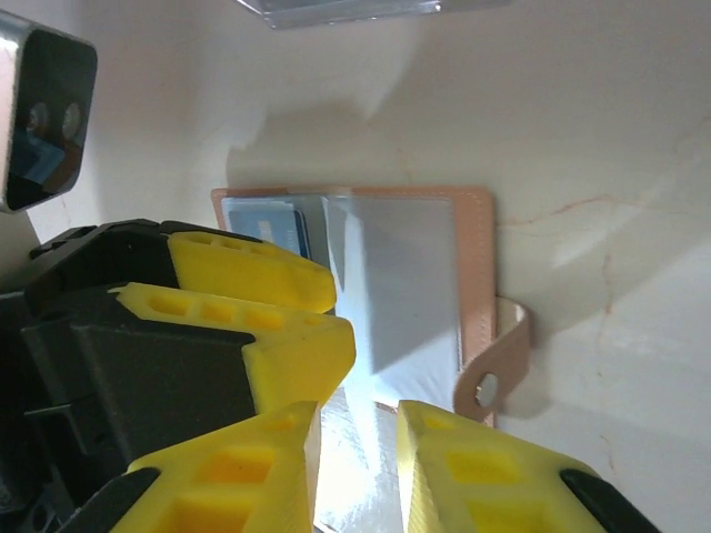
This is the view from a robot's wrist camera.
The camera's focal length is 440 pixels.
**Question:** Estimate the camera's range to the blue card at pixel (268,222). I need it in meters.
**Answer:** 0.20 m

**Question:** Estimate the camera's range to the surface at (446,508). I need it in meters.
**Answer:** 0.06 m

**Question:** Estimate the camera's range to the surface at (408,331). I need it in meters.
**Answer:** 0.17 m

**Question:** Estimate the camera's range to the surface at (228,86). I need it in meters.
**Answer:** 0.21 m

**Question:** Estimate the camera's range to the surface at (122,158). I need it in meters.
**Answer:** 0.31 m

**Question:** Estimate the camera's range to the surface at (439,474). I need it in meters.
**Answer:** 0.06 m

